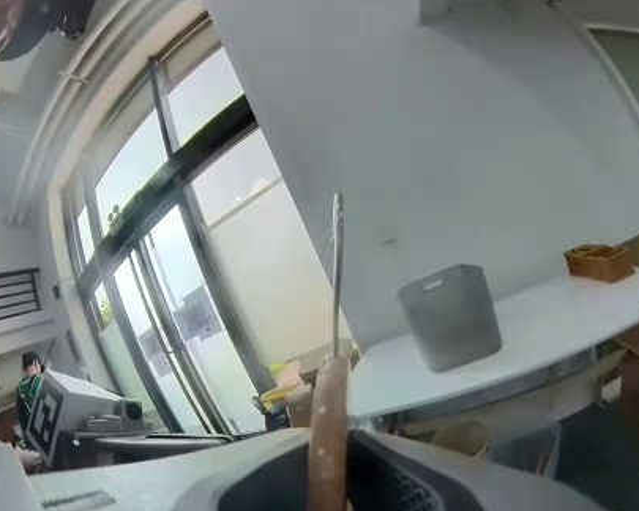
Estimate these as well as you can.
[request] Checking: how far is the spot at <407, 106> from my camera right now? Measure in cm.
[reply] 119.9 cm.
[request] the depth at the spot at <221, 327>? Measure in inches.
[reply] 75.9 in.
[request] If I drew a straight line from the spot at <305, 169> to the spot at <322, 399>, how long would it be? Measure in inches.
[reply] 54.6 in.
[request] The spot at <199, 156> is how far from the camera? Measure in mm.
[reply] 1992 mm.
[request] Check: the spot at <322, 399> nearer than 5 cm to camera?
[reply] No.
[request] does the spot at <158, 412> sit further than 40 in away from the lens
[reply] Yes.
